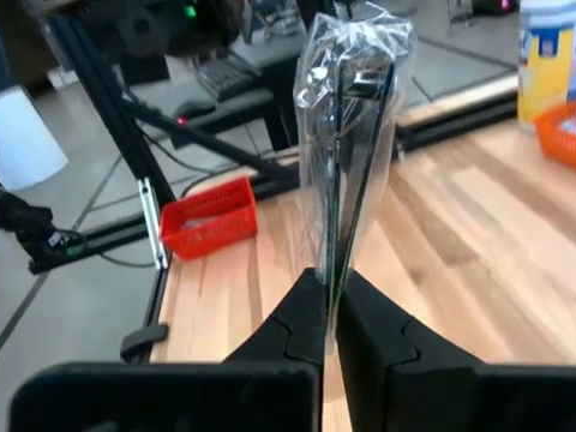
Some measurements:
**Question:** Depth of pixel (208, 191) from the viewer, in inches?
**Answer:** 26.3in

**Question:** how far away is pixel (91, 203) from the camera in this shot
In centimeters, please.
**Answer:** 327.6cm

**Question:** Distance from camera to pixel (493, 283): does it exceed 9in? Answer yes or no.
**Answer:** Yes

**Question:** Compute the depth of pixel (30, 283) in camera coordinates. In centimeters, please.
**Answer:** 246.3cm

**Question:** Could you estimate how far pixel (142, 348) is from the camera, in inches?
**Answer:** 18.8in

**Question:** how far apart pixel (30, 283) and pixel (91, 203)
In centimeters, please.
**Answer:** 97.3cm

